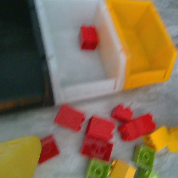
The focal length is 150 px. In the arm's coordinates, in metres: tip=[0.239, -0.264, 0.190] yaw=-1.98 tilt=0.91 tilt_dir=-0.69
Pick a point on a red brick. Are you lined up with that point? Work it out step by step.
Red brick: at (88, 37)
Spot straight below the gripper: (77, 149)
Offset right in the image ~ -0.002 m
Offset up in the image ~ 0.205 m
Image right, in the arm's axes = (cos(yaw), sin(yaw)) = (cos(-1.98), sin(-1.98)) = (-0.398, -0.917)
Image up, in the arm's axes = (-sin(yaw), cos(yaw)) = (0.917, -0.398)
Move = offset right * image right + offset up * image up = -0.002 * (-0.398, -0.917) + 0.205 * (0.917, -0.398) = (0.189, -0.080) m
New position = tip + move = (0.239, -0.264) + (0.189, -0.080) = (0.428, -0.344) m
Distance to move = sqrt(0.189**2 + (-0.080)**2) = 0.205 m
Lined up (within 0.02 m)? 0.205 >= 0.02, so no
